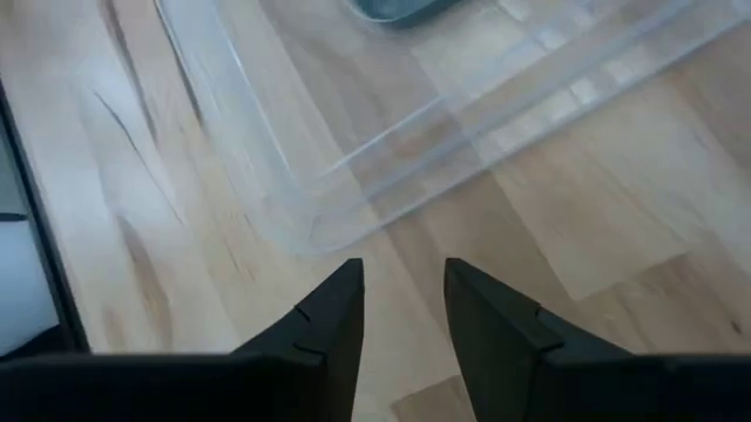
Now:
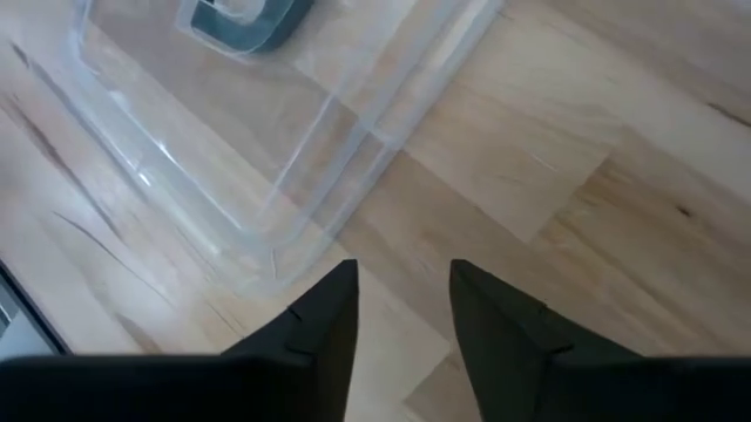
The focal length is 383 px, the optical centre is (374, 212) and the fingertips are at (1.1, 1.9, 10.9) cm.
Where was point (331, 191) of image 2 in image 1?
[399, 183]
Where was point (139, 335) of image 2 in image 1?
[135, 246]
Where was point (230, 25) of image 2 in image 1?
out of view
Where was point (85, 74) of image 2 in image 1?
out of view
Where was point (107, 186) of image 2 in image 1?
[164, 90]
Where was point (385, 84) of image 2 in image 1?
[498, 107]
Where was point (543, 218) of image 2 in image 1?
[601, 285]
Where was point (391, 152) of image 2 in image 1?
[477, 169]
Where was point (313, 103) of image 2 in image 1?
[419, 97]
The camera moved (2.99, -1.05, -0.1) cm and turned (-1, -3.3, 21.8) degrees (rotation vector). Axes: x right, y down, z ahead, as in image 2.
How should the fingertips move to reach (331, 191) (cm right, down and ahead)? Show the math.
In image 1: (399, 183)
Lens distortion: small
With the camera's turn undone = (399, 183) rotated by (1, 3.3, -21.8) degrees = (407, 165)
Disparity in x = 407 - 331 = 76 px
Pixels from centre = 407 - 374 = 33 px
Depth = (focal length × move right - pixels from centre × move ahead) / disparity = (383 × 2.99 - 33 × (-0.1)) / 76 = (1145.17 - (-3.3)) / 76 = 1148.47 / 76 = 15.1 cm
Right of the camera = (x - centre x) × depth / focal length = (331 - 374) × 15.1 / 383 = -1.7 cm
Down from the camera = (y - centre y) × depth / focal length = (191 - 212) × 15.1 / 383 = -0.8 cm
Offset = (right, down, depth) - fingertips = (-1.7, -0.8, 15.1) - (1.1, 1.9, 10.9) = (-2.8, -2.7, 4.2) cm
Would the fingertips close on that exact spot? no
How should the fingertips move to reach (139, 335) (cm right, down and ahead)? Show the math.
In image 1: (135, 246)
Lens distortion: small
With the camera's turn undone = (135, 246) rotated by (1, 3.3, -21.8) degrees = (192, 318)
Disparity in x = 192 - 139 = 53 px
Pixels from centre = 192 - 374 = -182 px
Depth = (focal length × move right - pixels from centre × move ahead) / disparity = (383 × 2.99 - (-182) × (-0.1)) / 53 = (1145.17 - 18.2) / 53 = 1126.97 / 53 = 21.3 cm
Right of the camera ≈ -13.2 cm
Down from the camera ≈ 7.0 cm
Offset = (right, down, depth) - fingertips = (-13.2, 7.0, 21.3) - (1.1, 1.9, 10.9) = (-14.3, 5.1, 10.4) cm
Would the fingertips close on that exact spot? no
